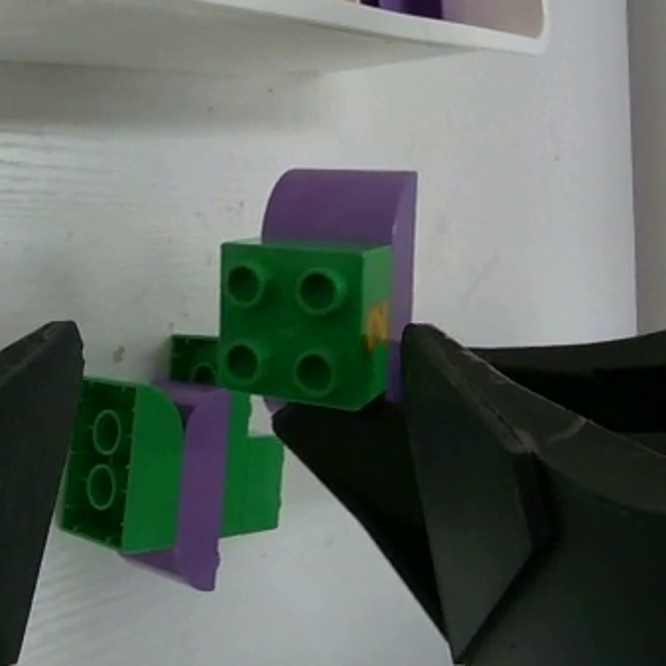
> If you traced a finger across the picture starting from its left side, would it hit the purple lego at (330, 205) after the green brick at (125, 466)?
yes
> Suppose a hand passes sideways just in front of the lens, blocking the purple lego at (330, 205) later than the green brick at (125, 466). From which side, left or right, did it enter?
left
